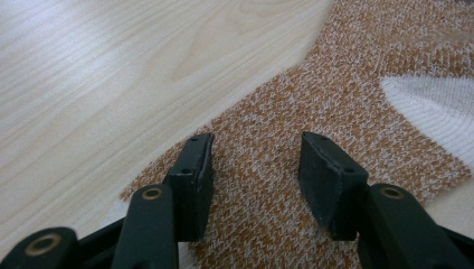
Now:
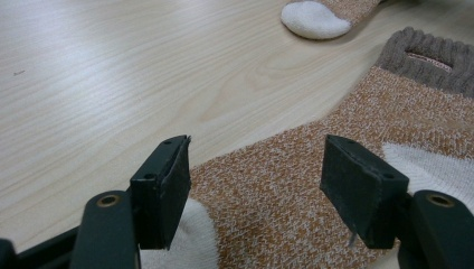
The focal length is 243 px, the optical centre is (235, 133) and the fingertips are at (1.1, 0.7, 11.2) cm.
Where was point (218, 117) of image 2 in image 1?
[193, 72]
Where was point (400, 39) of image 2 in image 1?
out of view
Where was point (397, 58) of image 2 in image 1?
out of view
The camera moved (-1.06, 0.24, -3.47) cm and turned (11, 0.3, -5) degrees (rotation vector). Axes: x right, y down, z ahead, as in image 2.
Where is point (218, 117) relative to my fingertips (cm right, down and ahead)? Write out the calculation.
Same point in image 1: (193, 72)
Lens distortion: small
Corrected for the turn = (193, 72) rotated by (-11, -0.3, 5) degrees = (196, 116)
Shift in x = 196 - 218 = -22 px
Pixels from centre = 196 - 235 = -39 px
Depth = (focal length × move right - pixels from centre × move ahead) / shift = (243 × (-1.06) - (-39) × (-3.47)) / (-22) = (-257.58 - 135.33) / (-22) = -392.91 / (-22) = 17.9 cm
Right of the camera = (x - centre x) × depth / focal length = (218 - 235) × 17.9 / 243 = -1.3 cm
Down from the camera = (y - centre y) × depth / focal length = (117 - 133) × 17.9 / 243 = -1.2 cm
From the fingertips = (right, down, depth) - fingertips = (-1.3, -1.2, 17.9) - (1.1, 0.7, 11.2) = (-2.4, -1.9, 6.7) cm
Between the fingers? no
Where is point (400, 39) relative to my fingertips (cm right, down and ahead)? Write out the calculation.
Same point in image 1: out of view, so can't triangulate
Estimated depth ≈ 24.7 cm
Right of the camera ≈ 17.0 cm
Down from the camera ≈ -9.7 cm
From the fingertips = (right, down, depth) - fingertips = (17.0, -9.7, 24.7) - (1.1, 0.7, 11.2) = (15.9, -10.4, 13.5) cm
Between the fingers? no
